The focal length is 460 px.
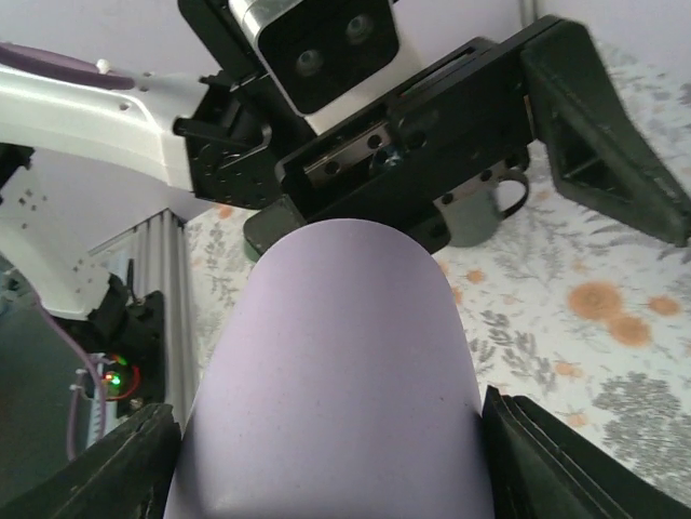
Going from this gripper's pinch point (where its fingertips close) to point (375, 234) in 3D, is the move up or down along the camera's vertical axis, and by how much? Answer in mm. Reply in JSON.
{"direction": "up", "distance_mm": 42}

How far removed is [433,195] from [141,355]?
534mm

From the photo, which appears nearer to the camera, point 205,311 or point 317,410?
point 317,410

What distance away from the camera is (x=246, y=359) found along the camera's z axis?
95mm

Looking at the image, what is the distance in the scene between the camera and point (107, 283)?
21.20 inches

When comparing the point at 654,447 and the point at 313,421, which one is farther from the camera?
the point at 654,447

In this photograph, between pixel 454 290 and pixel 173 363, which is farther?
pixel 173 363

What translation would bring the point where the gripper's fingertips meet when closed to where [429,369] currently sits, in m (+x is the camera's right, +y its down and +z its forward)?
(0.019, -0.012, 0.001)

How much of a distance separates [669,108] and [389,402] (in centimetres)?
64.5

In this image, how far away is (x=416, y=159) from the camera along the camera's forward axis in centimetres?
18.6

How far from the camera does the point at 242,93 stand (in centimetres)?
24.8

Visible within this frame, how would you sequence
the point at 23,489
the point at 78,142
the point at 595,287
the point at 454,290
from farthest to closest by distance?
the point at 23,489 → the point at 454,290 → the point at 595,287 → the point at 78,142

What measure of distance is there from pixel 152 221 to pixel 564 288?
706mm

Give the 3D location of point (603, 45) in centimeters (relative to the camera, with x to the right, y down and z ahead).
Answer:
(37.1, -30.8, 68.1)

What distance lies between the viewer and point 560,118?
0.542ft

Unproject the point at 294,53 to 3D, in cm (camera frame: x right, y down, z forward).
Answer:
(-1.7, -6.6, 14.9)

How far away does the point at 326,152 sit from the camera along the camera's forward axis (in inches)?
7.32

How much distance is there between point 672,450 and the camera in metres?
0.362

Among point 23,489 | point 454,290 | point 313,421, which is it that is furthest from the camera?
point 23,489

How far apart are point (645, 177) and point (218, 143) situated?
0.691ft

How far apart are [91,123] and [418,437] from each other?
0.929 ft

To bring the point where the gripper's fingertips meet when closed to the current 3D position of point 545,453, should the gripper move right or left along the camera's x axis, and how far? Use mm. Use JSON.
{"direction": "right", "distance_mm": 32}

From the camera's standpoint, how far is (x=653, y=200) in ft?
0.437

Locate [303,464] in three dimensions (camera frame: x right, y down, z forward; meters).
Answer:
(-0.007, 0.033, 0.075)

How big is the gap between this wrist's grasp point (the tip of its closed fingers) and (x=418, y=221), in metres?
0.124

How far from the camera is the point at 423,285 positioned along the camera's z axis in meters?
0.119

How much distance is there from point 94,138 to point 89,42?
0.468m
